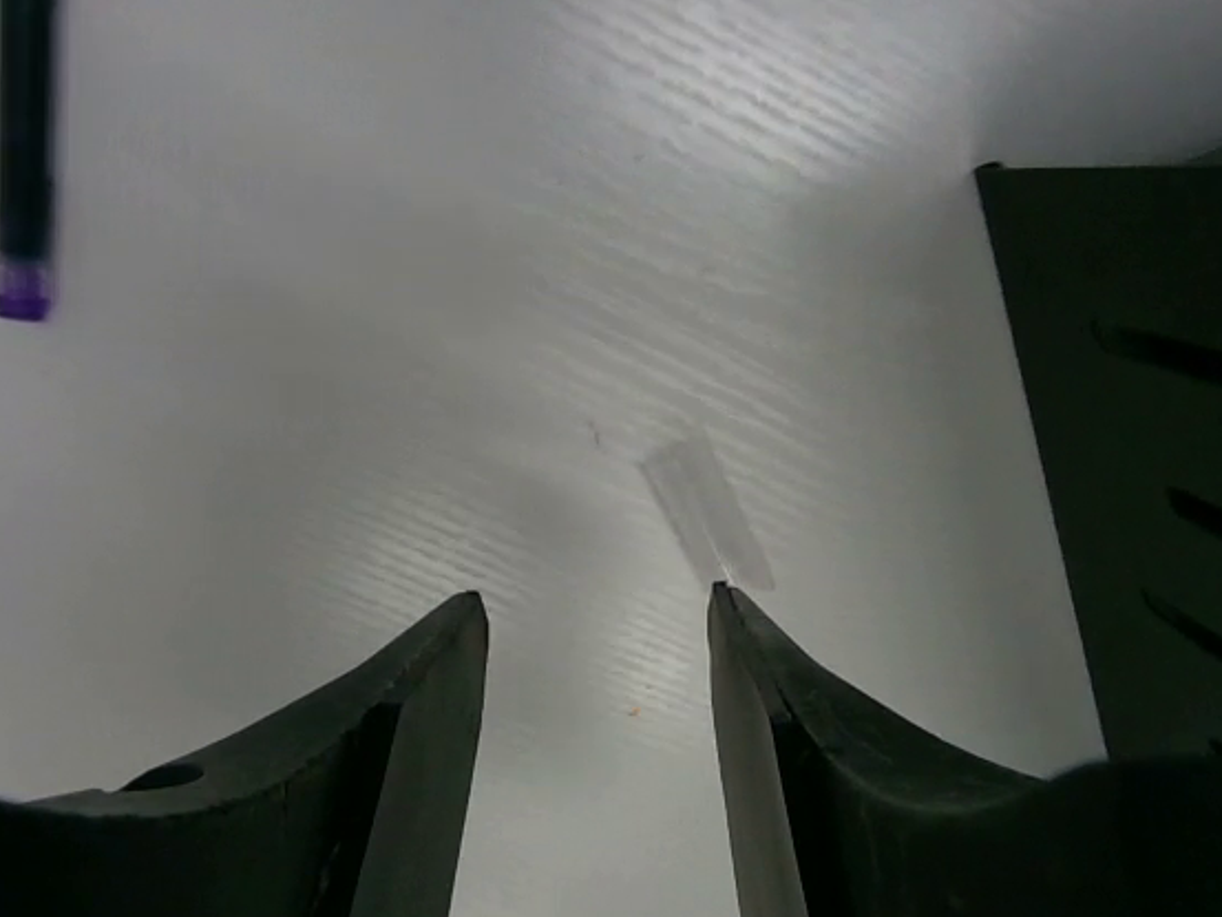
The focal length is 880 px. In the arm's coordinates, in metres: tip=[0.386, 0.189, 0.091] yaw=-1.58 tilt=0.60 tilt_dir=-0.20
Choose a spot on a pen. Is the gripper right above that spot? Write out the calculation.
Pen: pixel (32, 1)
Where the gripper would land: (573, 500)
Gap right in the image ≈ -0.098 m
Gap up in the image ≈ 0.104 m
Image right, in the arm's axes = (cos(yaw), sin(yaw)) = (cos(-1.58), sin(-1.58)) = (-0.009, -1.000)
Image up, in the arm's axes = (-sin(yaw), cos(yaw)) = (1.000, -0.009)
Move = gap right × image right + gap up × image up = -0.098 × (-0.009, -1.000) + 0.104 × (1.000, -0.009) = (0.105, 0.097) m
Target = tip + move = (0.386, 0.189) + (0.105, 0.097) = (0.491, 0.286) m
Distance to move = √(0.105² + 0.097²) = 0.143 m
Lined up (within 0.02 m)? 0.143 ≥ 0.02, so no
